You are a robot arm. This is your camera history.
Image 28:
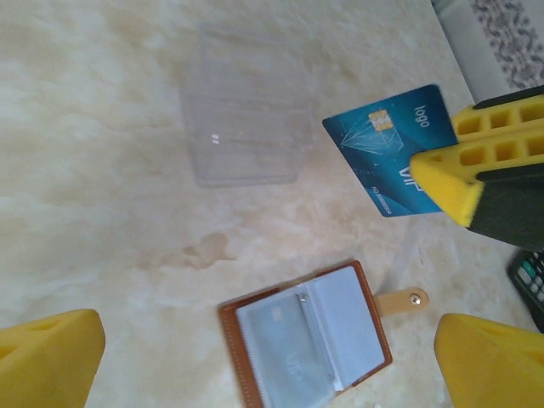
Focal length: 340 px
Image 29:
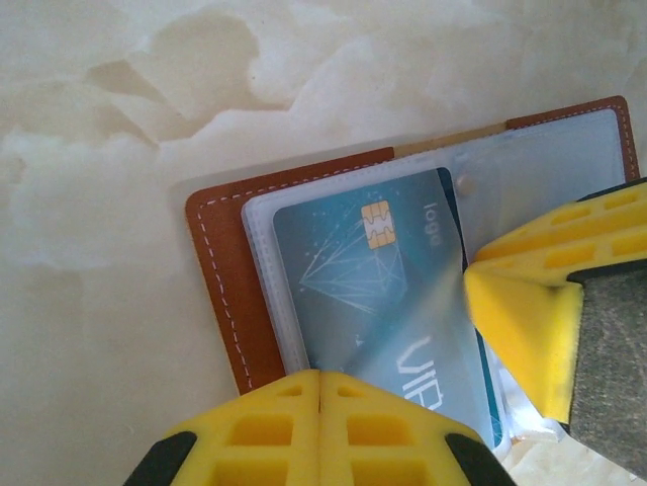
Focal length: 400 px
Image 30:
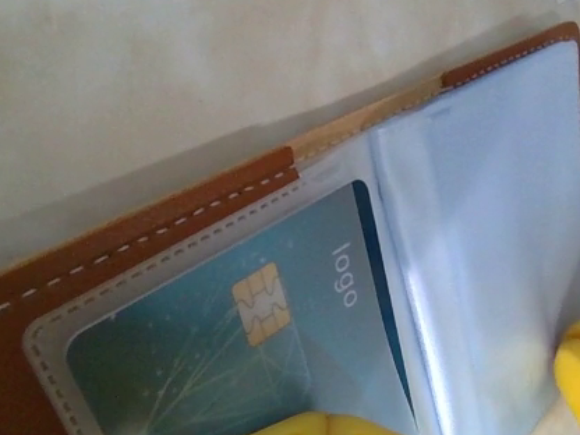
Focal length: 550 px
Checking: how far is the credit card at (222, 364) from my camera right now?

Roughly 80 millimetres.

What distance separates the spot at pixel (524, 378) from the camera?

Roughly 137 millimetres.

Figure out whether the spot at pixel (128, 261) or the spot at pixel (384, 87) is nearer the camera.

The spot at pixel (128, 261).

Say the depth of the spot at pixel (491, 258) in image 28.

Roughly 484 millimetres.

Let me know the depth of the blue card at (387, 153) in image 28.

Roughly 171 millimetres.

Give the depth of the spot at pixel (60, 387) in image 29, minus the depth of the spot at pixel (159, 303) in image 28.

-157 millimetres.

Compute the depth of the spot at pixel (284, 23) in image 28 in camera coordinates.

Roughly 420 millimetres.

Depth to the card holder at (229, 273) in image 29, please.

Roughly 97 millimetres.

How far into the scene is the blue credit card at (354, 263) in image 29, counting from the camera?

Roughly 99 millimetres.

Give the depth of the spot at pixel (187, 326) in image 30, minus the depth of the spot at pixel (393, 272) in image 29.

-27 millimetres.

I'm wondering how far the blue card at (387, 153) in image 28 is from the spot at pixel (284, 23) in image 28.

Roughly 325 millimetres.

